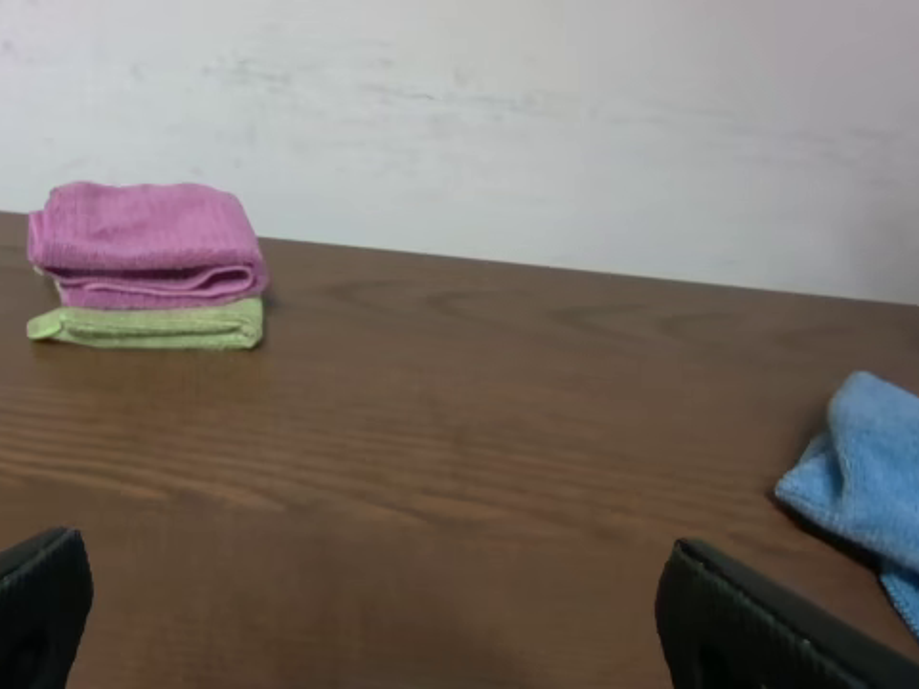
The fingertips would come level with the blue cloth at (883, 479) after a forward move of 0.20 meters.
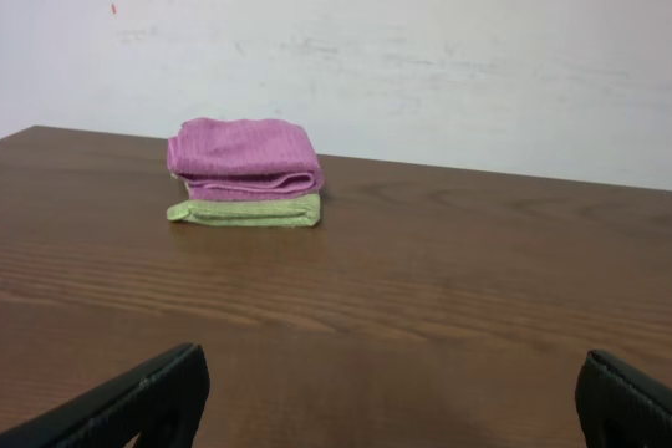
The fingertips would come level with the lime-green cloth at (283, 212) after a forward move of 0.33 meters.
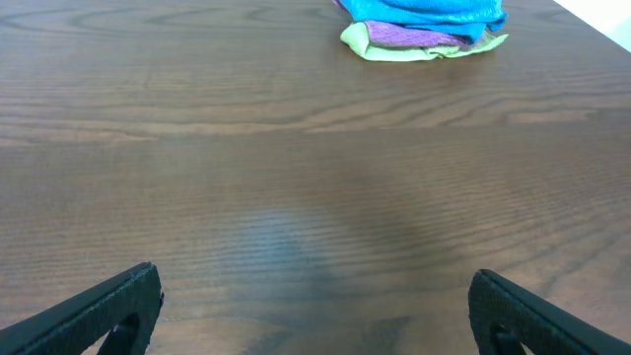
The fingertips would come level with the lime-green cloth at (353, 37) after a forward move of 0.38 meters.
